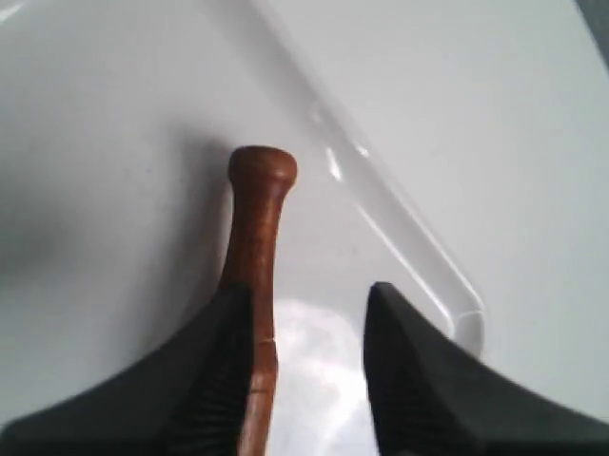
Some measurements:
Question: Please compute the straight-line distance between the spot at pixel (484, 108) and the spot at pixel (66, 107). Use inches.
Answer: 8.8 inches or so.

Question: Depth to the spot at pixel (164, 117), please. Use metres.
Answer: I'd estimate 0.168 metres.

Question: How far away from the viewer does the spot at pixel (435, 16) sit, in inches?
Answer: It's 10.1 inches away.

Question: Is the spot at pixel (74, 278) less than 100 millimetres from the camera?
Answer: no

